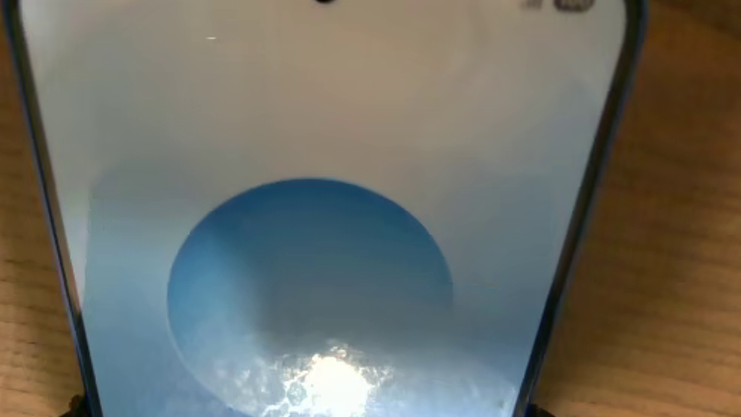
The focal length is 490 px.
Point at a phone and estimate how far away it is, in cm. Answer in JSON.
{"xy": [320, 154], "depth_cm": 6.6}
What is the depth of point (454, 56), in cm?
6.1
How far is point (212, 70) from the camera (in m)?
0.062
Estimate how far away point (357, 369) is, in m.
0.080
